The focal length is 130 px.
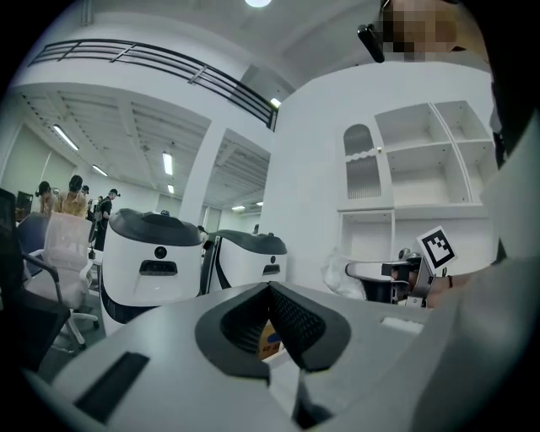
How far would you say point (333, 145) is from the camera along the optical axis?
1056mm

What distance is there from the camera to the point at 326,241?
0.955 m

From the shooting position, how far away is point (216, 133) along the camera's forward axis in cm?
139.1

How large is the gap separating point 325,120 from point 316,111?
0.290 meters

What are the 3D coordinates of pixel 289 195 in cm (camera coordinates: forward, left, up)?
(141.0, -23.7, 23.5)

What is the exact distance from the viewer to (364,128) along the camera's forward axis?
607mm

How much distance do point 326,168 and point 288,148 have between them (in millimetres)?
773

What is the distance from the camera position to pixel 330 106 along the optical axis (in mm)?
1146

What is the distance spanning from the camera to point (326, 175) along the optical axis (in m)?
1.067

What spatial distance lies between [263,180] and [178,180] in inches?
126.24

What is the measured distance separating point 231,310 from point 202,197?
4.723 ft

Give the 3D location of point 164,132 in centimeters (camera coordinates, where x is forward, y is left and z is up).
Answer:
(179.4, 204.1, 162.8)

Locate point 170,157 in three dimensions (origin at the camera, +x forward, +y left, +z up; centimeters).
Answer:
(210.2, 203.9, 121.7)

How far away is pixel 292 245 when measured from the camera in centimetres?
121.7

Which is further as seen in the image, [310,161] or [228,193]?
[228,193]

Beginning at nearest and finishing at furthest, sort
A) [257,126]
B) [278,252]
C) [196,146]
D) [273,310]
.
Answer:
[273,310] → [278,252] → [257,126] → [196,146]

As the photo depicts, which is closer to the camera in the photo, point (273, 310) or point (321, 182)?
point (273, 310)

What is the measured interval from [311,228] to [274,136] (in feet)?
5.889

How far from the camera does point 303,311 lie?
0.065 m

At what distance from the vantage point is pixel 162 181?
4.069 m

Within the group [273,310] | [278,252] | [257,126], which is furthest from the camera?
[257,126]

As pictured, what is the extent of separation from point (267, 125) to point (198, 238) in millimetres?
2508

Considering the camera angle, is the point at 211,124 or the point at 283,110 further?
the point at 283,110
